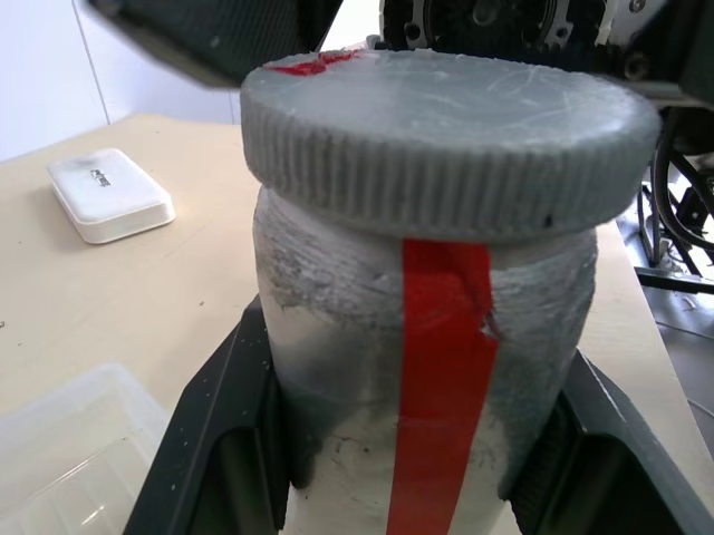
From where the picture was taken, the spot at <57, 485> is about 215 millimeters away.
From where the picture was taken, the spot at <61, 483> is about 216 millimeters away.
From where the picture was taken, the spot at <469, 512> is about 67 millimeters away.
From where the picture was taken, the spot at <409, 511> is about 65 millimeters away.
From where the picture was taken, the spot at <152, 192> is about 424 millimeters away.
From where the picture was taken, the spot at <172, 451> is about 57 millimeters away.
